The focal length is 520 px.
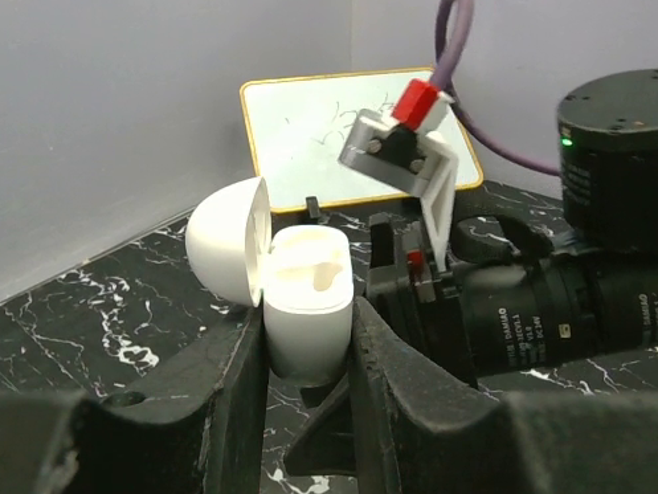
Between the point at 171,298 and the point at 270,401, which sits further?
the point at 171,298

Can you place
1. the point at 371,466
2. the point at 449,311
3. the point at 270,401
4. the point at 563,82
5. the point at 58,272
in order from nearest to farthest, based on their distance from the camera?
1. the point at 371,466
2. the point at 449,311
3. the point at 270,401
4. the point at 58,272
5. the point at 563,82

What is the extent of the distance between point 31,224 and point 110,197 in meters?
0.10

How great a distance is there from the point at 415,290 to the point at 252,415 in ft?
0.39

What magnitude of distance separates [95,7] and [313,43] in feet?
1.19

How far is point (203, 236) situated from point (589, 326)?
18.1cm

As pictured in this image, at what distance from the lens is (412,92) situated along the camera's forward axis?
205 mm

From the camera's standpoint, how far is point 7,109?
51.0 centimetres

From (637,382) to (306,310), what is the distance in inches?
16.55

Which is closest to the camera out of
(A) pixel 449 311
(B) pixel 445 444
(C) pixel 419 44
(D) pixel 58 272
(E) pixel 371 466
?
(B) pixel 445 444

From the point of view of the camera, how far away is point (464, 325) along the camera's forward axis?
21.9 centimetres

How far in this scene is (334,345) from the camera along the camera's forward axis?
0.11m

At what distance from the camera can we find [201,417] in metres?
0.07

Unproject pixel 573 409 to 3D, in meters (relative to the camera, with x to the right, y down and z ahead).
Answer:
(0.016, 0.010, 0.033)

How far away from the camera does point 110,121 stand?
0.60 meters

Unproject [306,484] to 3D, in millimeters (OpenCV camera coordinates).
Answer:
(-15, 161, 352)

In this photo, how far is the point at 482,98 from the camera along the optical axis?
2.524 ft

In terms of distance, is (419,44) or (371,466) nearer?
(371,466)

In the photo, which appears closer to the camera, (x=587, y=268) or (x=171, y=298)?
(x=587, y=268)

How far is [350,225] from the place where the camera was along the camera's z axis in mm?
654

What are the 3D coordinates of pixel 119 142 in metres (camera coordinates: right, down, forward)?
(-0.253, -0.127, 0.619)

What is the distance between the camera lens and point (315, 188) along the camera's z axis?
0.65 metres

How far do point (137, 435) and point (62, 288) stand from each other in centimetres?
57.5
